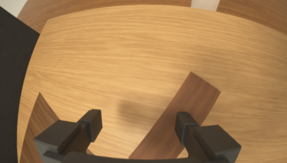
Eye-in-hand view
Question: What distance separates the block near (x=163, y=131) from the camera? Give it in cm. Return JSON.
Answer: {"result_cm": 13.2}

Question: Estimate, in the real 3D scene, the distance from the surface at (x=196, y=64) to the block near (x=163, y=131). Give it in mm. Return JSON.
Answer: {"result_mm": 102}

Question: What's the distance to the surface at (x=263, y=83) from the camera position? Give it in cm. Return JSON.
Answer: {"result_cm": 14.1}

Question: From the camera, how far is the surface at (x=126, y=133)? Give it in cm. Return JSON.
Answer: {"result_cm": 16.8}

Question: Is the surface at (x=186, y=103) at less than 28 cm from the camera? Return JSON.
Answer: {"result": true}

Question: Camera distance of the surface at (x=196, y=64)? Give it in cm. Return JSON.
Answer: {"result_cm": 17.1}

